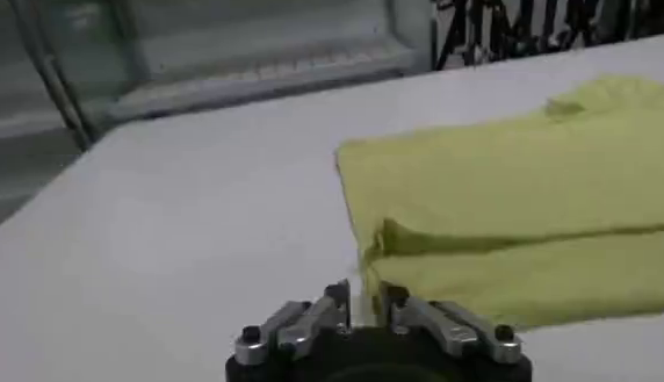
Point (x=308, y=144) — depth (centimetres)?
approximately 50.2 cm
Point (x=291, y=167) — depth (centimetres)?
approximately 45.3 cm
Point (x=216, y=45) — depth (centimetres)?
approximately 137.8 cm
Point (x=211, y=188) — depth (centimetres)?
approximately 43.8 cm
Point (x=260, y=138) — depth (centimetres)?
approximately 54.2 cm
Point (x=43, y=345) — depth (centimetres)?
approximately 27.1 cm
